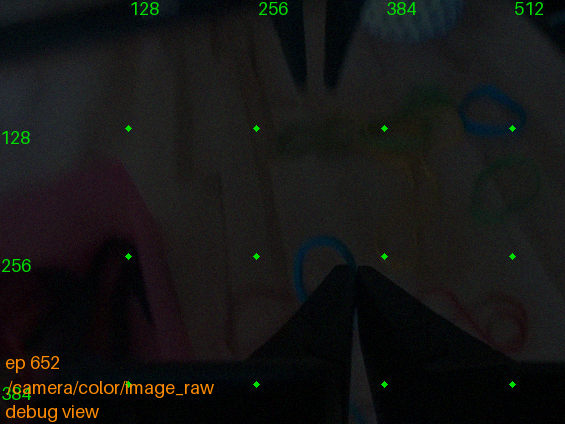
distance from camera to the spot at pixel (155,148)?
387 millimetres.
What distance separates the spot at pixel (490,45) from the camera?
390 millimetres.
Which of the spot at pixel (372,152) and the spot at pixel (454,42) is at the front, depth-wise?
The spot at pixel (372,152).
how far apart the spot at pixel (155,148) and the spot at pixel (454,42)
337 millimetres.
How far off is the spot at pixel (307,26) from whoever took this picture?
465 millimetres.
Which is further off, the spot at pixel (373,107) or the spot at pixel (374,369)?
The spot at pixel (373,107).
